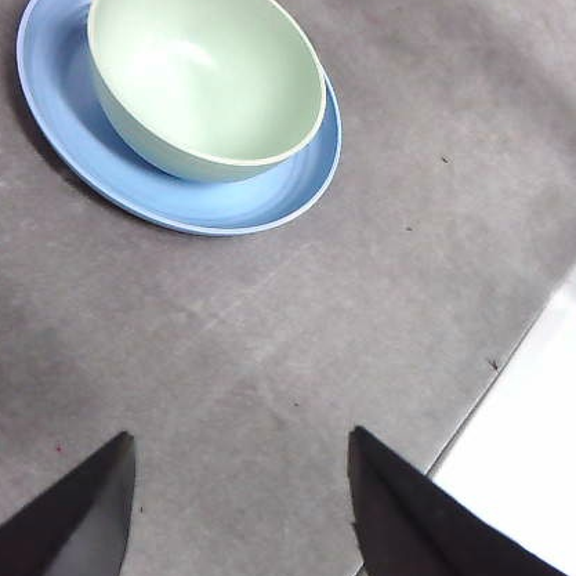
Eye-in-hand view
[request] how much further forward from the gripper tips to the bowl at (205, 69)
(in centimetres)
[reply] The bowl at (205, 69): 33.3 centimetres.
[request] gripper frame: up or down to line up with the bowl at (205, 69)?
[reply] You'd move up.
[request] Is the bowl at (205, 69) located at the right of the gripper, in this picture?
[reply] no
